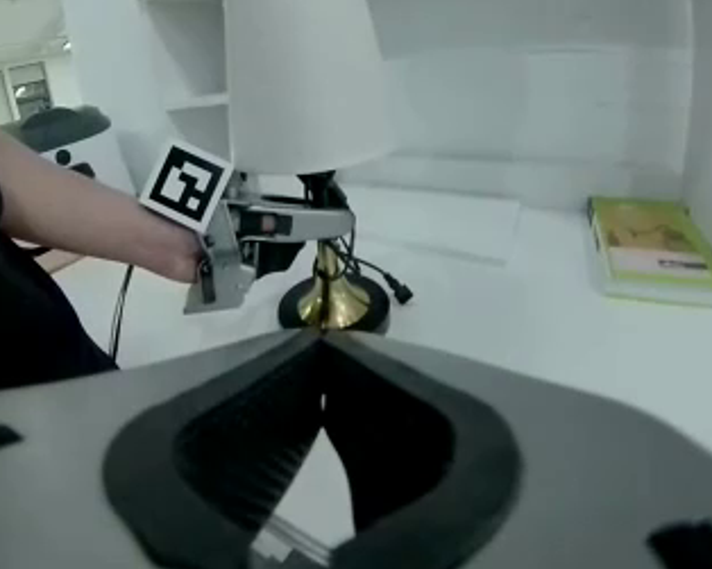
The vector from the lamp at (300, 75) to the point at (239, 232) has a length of 15 centimetres.
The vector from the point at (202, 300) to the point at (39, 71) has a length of 430 centimetres.
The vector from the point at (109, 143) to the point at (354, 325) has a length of 110 centimetres.
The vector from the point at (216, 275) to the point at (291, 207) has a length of 9 centimetres.
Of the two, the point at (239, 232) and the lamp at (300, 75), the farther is the point at (239, 232).
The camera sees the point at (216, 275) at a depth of 31 centimetres.
